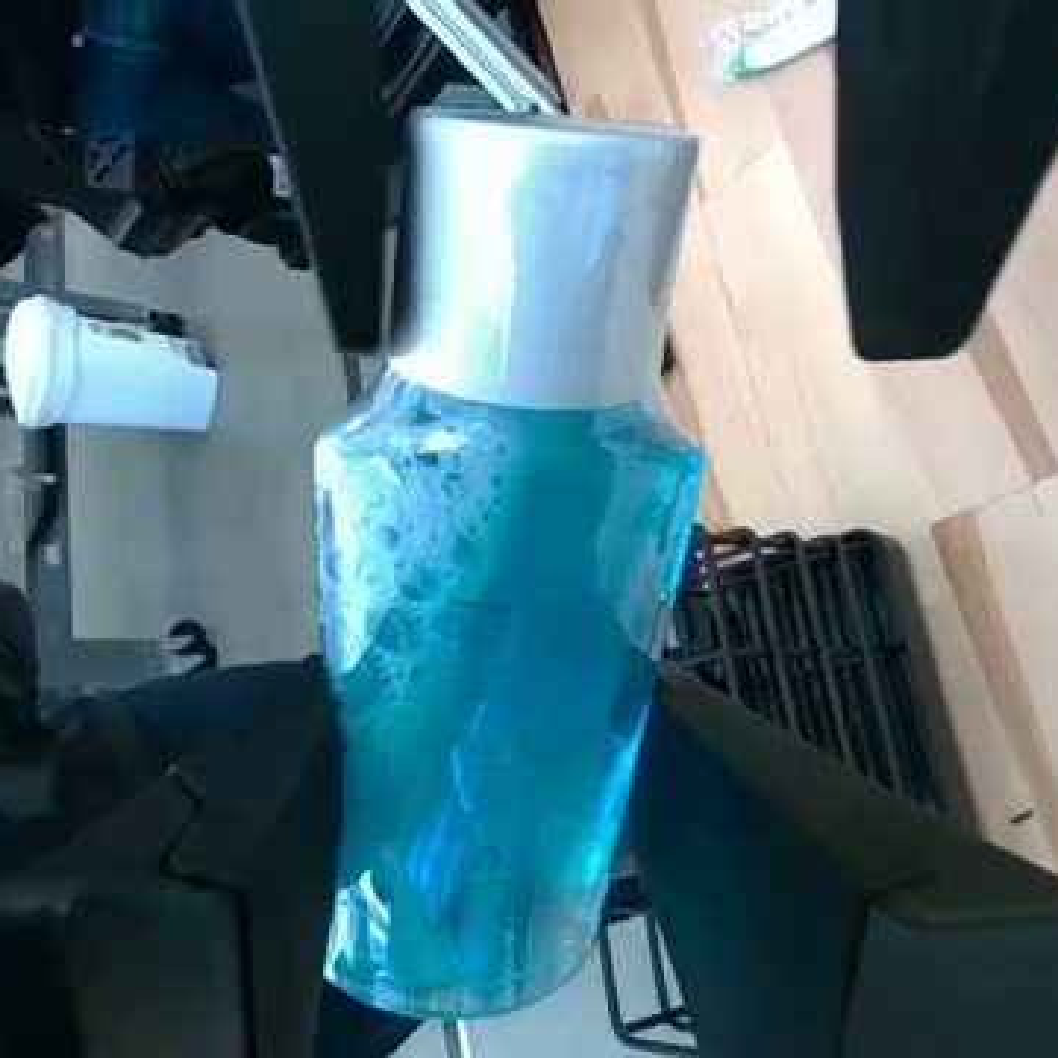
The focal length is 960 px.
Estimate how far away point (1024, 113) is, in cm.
6.6
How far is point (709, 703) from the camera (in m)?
0.090
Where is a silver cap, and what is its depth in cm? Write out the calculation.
Pixel: (545, 265)
Edges: (525, 405), (556, 119)
Span in the image = sqrt((556 - 525)^2 + (405 - 119)^2) = 288 px
Actual span ≈ 2.1 cm
Distance from the camera = focal length * actual span / span in the image = 960 * 2.1 / 288 = 7.0 cm
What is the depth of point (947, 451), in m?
0.320
